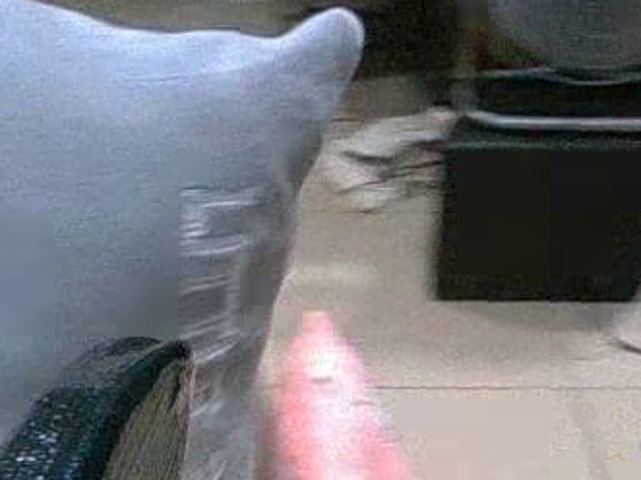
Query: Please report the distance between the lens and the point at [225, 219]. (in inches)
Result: 7.8 in
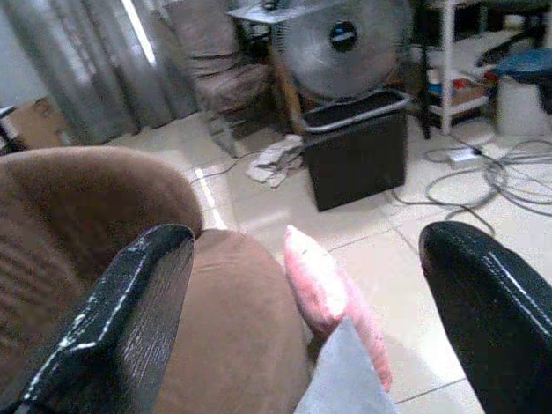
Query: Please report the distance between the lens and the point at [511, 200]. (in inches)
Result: 45.5 in
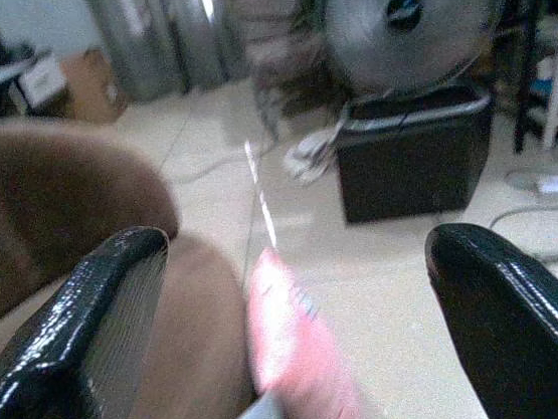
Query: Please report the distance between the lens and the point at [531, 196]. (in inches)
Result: 47.4 in
